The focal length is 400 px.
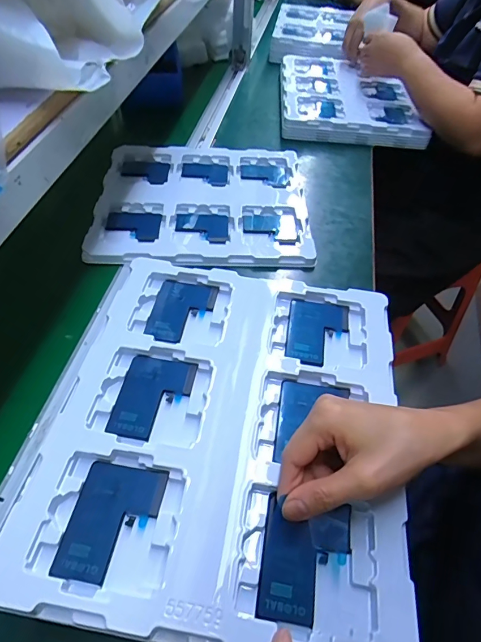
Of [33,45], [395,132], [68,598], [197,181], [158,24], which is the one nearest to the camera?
[68,598]

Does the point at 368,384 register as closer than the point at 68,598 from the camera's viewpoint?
No

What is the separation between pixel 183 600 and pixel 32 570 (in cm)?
10.3

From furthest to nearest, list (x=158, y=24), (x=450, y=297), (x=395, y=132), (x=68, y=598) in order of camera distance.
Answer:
1. (x=450, y=297)
2. (x=395, y=132)
3. (x=158, y=24)
4. (x=68, y=598)

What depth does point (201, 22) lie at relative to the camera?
0.861m

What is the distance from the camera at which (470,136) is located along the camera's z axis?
2.175 feet

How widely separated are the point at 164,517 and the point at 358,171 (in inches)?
24.73

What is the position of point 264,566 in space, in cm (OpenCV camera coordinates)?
(1.7, 17.0, 27.6)

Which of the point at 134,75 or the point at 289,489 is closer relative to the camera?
the point at 289,489

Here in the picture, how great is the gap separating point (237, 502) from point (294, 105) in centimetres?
71.4

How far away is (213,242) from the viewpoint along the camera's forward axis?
562 millimetres

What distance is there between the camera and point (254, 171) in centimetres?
67.1

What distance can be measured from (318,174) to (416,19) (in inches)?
14.87

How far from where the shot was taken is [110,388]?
35.3 cm

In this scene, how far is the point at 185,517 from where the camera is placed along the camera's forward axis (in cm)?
29.0

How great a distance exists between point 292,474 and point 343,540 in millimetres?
65

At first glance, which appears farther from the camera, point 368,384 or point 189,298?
point 189,298

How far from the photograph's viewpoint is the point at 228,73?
2.972 feet

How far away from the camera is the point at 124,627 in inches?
9.74

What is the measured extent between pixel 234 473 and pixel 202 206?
41.7 cm

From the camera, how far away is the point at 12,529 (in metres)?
0.277

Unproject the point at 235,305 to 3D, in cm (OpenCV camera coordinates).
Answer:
(-0.5, -1.6, 40.8)

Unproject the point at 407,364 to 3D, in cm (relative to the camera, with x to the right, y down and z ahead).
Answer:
(51.6, 13.5, 123.6)
